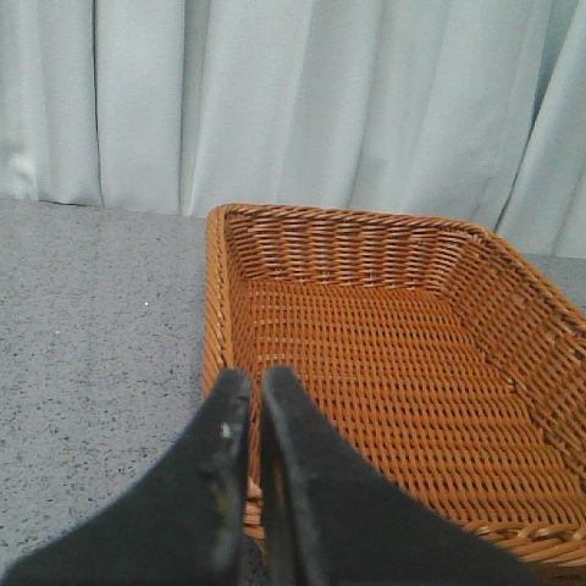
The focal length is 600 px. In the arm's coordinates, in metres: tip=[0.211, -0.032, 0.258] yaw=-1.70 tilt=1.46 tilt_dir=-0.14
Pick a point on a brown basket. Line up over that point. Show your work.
Brown basket: at (442, 354)
Going straight down, the gripper lands: below the picture
Offset right in the picture ≈ 0.161 m
Offset up in the picture ≈ 0.262 m
Picture right, in the arm's axes = (cos(yaw), sin(yaw)) = (cos(-1.70), sin(-1.70)) = (-0.129, -0.992)
Picture up, in the arm's axes = (-sin(yaw), cos(yaw)) = (0.992, -0.129)
Move = offset right * picture right + offset up * picture up = 0.161 * (-0.129, -0.992) + 0.262 * (0.992, -0.129) = (0.239, -0.194) m
Goal = tip + move = (0.211, -0.032) + (0.239, -0.194) = (0.450, -0.226) m
Distance to move = sqrt(0.239^2 + (-0.194)^2) = 0.308 m
Lined up to begin with (within 0.02 m)? 0.308 >= 0.02, so no
